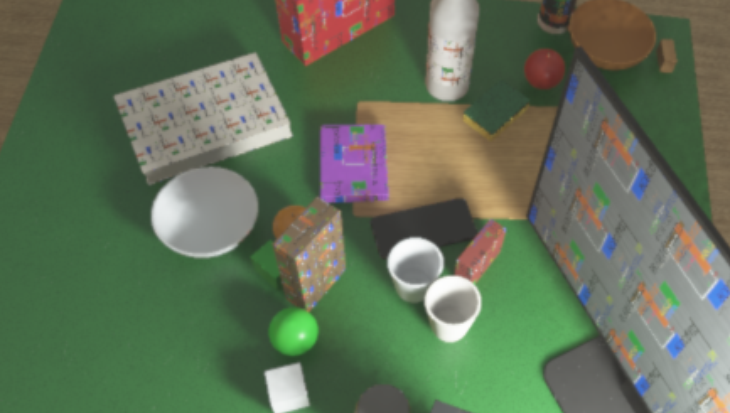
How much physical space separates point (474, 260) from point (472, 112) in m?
0.308

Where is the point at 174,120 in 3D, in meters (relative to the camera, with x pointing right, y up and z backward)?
(-0.297, 0.136, -1.360)

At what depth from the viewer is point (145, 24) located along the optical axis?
59.48 inches

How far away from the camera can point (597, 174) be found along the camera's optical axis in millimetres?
941

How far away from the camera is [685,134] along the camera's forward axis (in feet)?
4.505

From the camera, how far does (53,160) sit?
1.368 m

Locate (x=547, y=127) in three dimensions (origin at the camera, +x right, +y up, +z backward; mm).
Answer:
(313, 137, -1384)

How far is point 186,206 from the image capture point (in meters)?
1.311

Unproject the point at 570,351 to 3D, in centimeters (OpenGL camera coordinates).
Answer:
(30.0, -21.2, -116.8)

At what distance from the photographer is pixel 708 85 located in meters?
2.377

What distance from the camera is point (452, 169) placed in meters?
1.344

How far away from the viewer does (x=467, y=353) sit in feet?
3.882

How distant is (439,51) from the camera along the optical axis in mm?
1319

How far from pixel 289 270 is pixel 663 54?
0.791m
